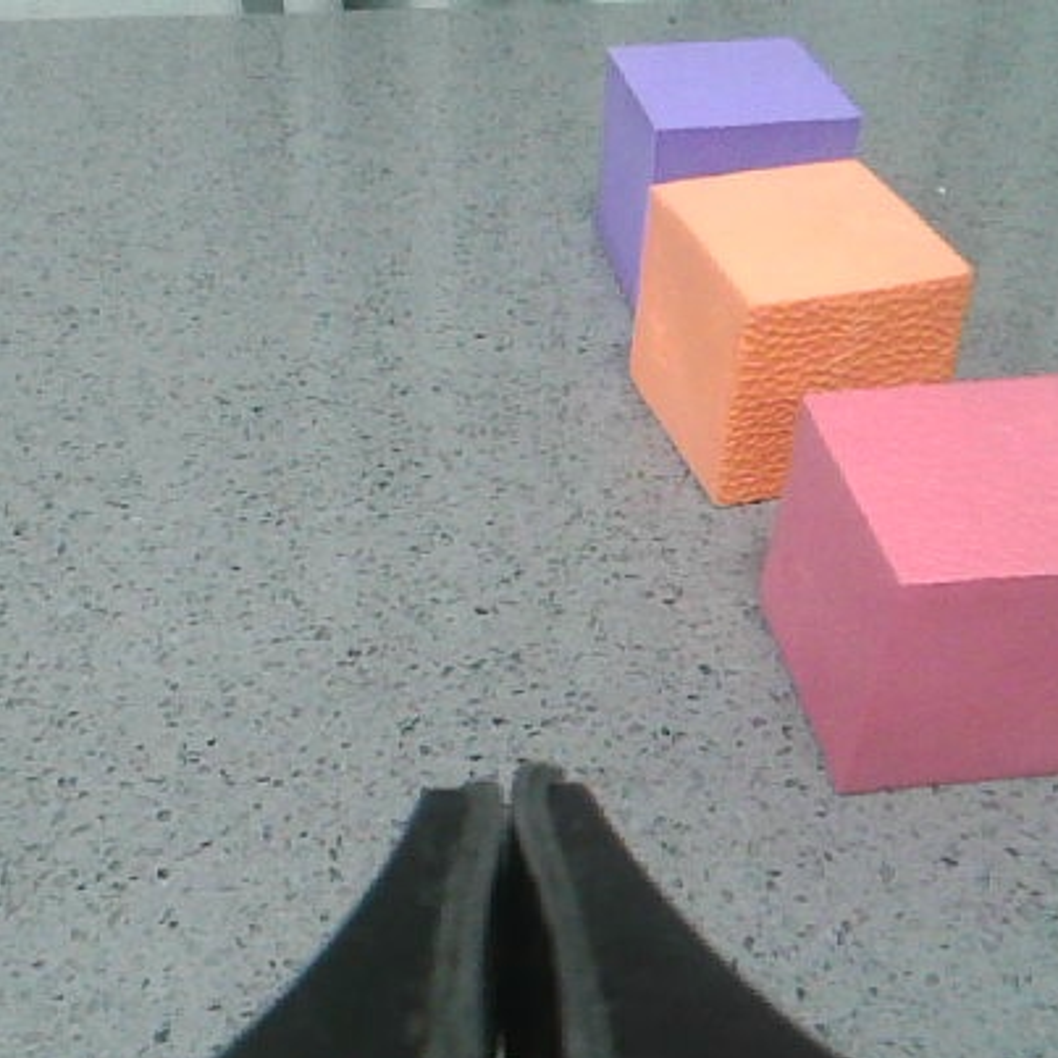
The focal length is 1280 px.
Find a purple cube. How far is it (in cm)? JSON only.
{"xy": [723, 106], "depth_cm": 37.1}
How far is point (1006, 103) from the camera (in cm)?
52.0
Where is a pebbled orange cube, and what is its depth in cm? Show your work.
Position in the image: (794, 282)
Edges: (641, 390), (912, 209)
Size in pixels = sqrt((912 - 641)**2 + (390 - 209)**2) = 326 px
Physical size ~ 8.3 cm
Distance = focal length * physical size / size in pixels = 1280 * 8.3 / 326 = 32.6 cm
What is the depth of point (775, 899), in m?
0.245
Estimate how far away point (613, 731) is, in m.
0.275
